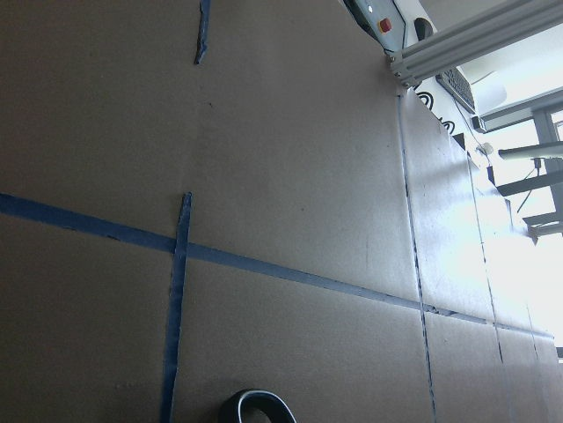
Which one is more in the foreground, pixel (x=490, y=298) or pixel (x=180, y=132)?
Pixel (x=180, y=132)
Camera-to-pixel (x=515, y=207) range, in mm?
1294 millimeters
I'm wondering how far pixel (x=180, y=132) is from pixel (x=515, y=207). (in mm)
1292 millimeters
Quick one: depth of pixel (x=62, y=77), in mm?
229 millimeters
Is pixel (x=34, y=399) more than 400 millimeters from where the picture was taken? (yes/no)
No
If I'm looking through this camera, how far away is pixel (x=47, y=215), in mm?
208 millimeters
